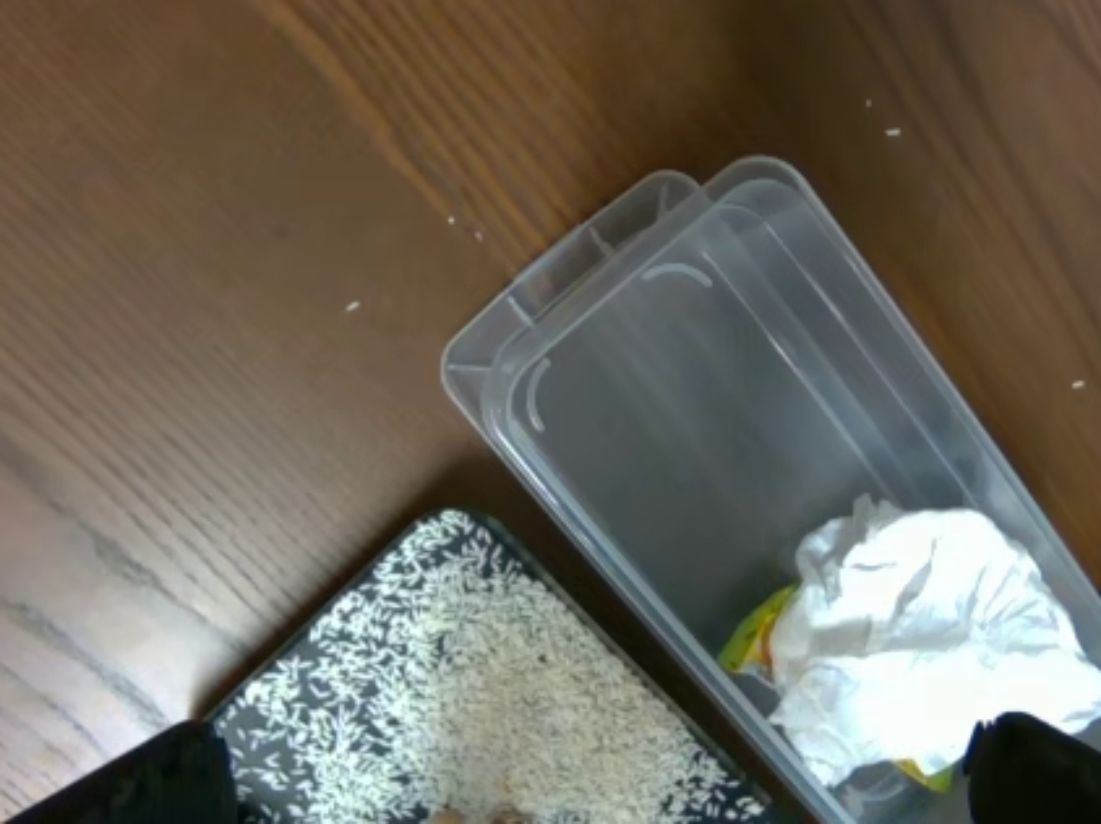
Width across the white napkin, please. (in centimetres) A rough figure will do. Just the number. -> 12
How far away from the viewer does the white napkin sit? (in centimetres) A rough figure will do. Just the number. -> 35
